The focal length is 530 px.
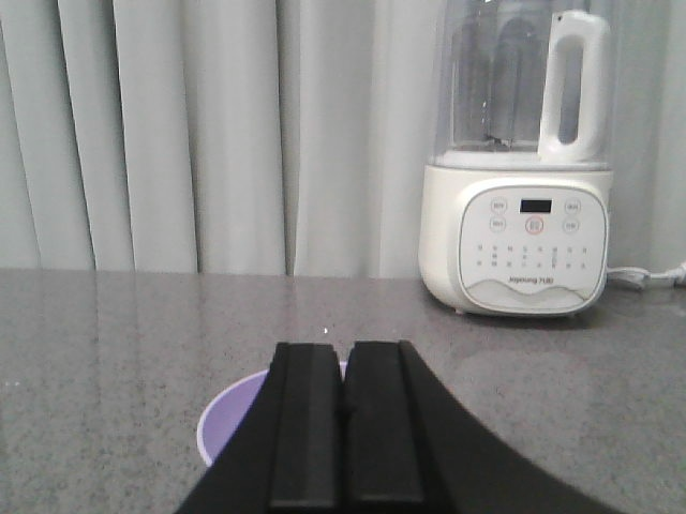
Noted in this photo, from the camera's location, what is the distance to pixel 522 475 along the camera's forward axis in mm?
69

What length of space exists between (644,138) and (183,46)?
2.098 feet

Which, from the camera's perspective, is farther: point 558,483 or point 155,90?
point 155,90

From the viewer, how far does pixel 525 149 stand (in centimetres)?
60.2

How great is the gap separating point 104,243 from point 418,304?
1.537ft

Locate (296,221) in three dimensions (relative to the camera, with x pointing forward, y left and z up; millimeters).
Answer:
(768, 65, 27)

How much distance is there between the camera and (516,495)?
6.4cm

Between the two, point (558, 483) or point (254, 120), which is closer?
point (558, 483)

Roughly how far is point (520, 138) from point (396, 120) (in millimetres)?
171

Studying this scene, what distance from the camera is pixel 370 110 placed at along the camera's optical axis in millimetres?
742

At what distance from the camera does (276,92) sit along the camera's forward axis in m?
0.732

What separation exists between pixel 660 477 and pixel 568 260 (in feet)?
0.834

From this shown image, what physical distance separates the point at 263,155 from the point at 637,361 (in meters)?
0.511

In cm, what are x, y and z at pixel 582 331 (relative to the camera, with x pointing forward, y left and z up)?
(56.7, -25.6, -9.8)

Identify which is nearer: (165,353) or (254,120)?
(165,353)

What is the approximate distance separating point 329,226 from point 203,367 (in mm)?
326

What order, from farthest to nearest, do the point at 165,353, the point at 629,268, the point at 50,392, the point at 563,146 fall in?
the point at 629,268 → the point at 563,146 → the point at 165,353 → the point at 50,392

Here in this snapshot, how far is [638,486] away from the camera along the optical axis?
1.069 ft

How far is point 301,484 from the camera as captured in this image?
7.0cm

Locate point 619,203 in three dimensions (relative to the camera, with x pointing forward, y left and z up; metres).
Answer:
(0.732, -0.381, 0.049)

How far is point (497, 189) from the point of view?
54.3cm

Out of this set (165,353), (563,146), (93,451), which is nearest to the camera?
(93,451)

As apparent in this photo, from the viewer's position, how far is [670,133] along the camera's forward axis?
0.716 meters
